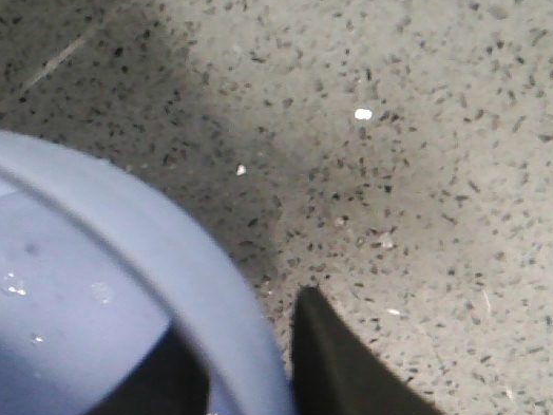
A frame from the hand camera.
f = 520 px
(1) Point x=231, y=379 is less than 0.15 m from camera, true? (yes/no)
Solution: Yes
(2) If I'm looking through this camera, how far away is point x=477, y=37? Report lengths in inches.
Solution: The camera is separated from point x=477, y=37 by 5 in.
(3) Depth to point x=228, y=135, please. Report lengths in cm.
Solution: Along the camera's viewing axis, point x=228, y=135 is 14 cm out.
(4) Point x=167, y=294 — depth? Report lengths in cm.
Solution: The range from the camera to point x=167, y=294 is 7 cm.
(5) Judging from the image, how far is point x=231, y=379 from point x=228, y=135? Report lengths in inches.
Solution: distance from point x=231, y=379 to point x=228, y=135 is roughly 3 in
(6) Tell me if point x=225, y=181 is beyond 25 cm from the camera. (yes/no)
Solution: No
